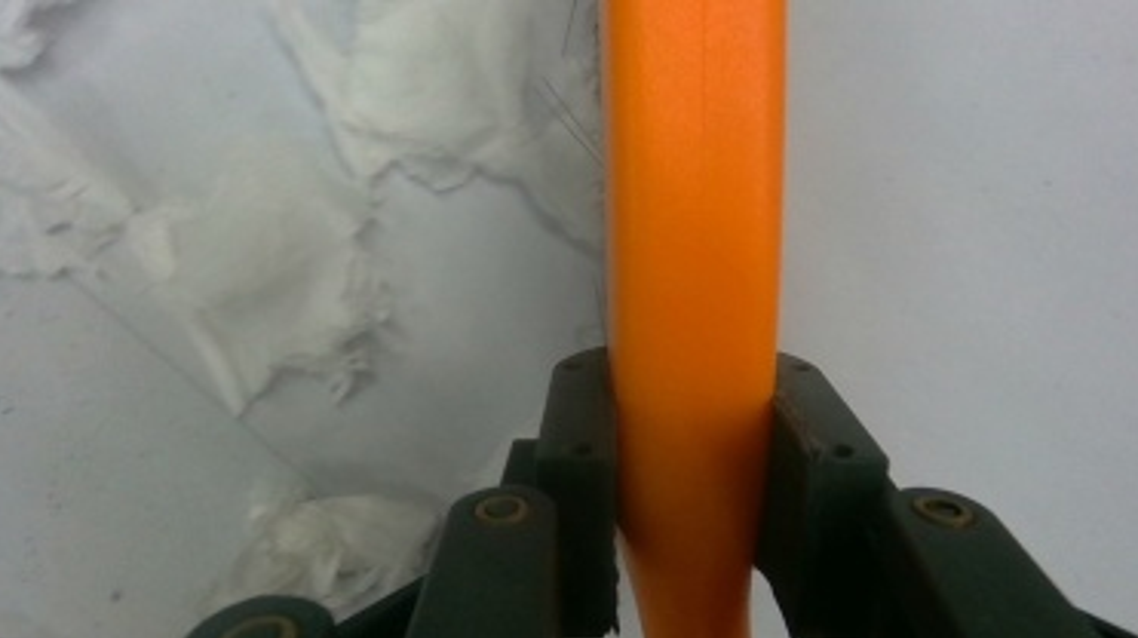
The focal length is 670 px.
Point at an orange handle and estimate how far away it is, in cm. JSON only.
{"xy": [691, 50], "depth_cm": 7.8}
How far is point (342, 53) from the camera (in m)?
0.147
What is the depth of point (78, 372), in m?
0.147
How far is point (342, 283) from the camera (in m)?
0.145
